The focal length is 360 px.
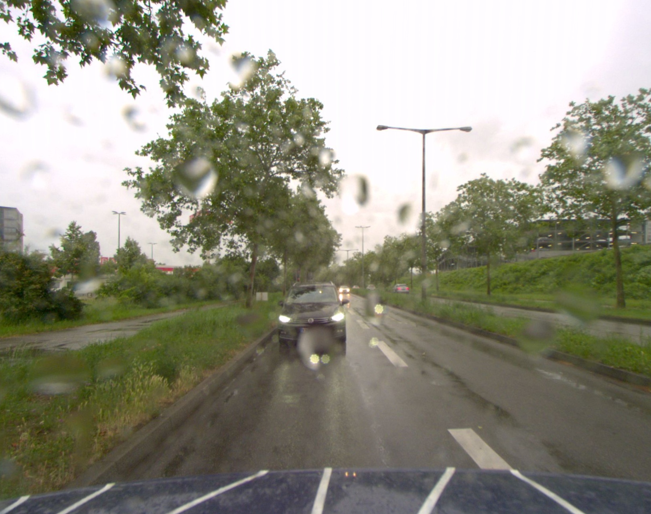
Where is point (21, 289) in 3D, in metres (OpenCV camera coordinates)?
(-11.11, 1.21, 13.31)

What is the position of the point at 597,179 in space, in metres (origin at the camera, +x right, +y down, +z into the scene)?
(12.60, -3.53, 17.07)

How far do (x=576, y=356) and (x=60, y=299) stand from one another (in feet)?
57.1

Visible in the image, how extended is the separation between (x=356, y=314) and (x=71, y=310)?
43.0 feet

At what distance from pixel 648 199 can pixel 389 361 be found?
18213 mm

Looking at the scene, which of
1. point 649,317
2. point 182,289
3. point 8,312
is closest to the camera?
point 8,312

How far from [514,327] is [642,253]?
35.5 m

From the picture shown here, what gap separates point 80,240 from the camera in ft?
90.3

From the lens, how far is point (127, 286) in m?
21.7

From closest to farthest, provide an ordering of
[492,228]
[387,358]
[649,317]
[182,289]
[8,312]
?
[387,358] < [8,312] < [649,317] < [182,289] < [492,228]

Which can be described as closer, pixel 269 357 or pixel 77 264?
pixel 269 357

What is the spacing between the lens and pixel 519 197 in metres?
32.0

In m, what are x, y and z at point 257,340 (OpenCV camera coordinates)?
(-1.88, 2.33, 9.89)

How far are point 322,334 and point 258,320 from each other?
379cm

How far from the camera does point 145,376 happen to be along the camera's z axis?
5488 mm

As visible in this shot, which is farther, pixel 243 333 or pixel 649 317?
pixel 649 317

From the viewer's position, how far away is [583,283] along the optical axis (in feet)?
128

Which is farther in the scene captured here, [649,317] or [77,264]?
[77,264]

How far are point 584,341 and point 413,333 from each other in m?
4.67

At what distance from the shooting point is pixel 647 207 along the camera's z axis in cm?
1564

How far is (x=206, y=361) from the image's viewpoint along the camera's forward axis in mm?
7090

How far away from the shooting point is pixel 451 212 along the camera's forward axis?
112ft

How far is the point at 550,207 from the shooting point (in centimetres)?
2229
